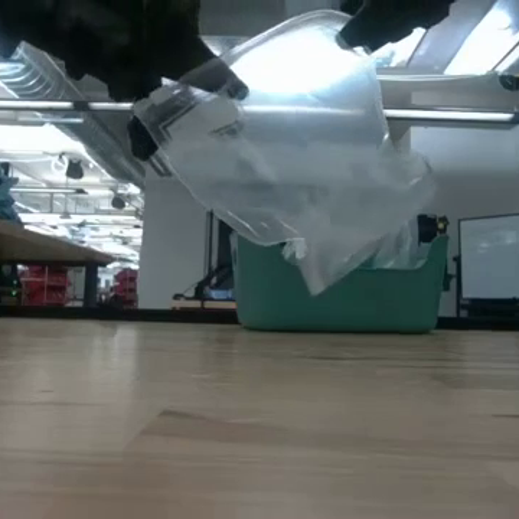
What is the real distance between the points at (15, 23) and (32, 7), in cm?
2.4
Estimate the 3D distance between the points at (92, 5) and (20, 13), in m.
0.058
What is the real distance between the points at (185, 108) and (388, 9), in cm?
17.6
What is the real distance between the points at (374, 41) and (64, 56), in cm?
24.6
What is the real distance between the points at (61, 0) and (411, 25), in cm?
26.7
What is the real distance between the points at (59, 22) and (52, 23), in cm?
1.2
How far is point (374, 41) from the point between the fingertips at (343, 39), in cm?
2.8
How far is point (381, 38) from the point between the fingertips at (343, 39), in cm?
3.2
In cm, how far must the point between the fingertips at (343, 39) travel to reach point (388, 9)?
4.0
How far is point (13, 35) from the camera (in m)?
0.387
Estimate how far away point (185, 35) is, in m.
0.343
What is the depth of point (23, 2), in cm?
35.5
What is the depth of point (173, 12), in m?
0.328
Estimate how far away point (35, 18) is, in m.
0.356
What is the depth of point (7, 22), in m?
0.369
